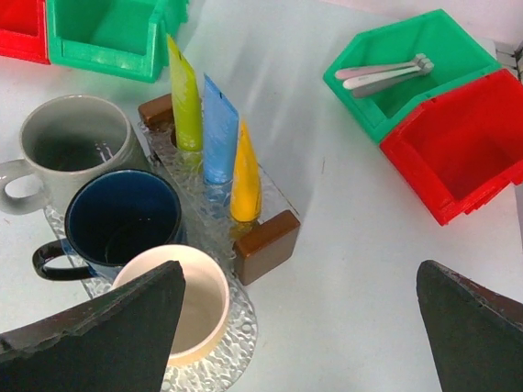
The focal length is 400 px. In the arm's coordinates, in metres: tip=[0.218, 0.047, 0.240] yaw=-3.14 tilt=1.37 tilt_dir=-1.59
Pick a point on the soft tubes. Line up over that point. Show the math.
Soft tubes: at (220, 120)
Spot straight below the gripper: (273, 360)
Offset right in the picture ≈ -0.051 m
Offset up in the picture ≈ 0.151 m
Picture right, in the arm's axes = (cos(yaw), sin(yaw)) = (cos(-3.14), sin(-3.14)) = (-1.000, -0.002)
Picture up, in the arm's axes = (-sin(yaw), cos(yaw)) = (0.002, -1.000)
Move = offset right * picture right + offset up * picture up = -0.051 * (-1.000, -0.002) + 0.151 * (0.002, -1.000) = (0.051, -0.151) m
Target = tip + move = (0.218, 0.047) + (0.051, -0.151) = (0.269, -0.104) m
Length of the move = sqrt(0.051^2 + (-0.151)^2) = 0.159 m
Lined up already (within 0.02 m)? 0.159 >= 0.02, so no
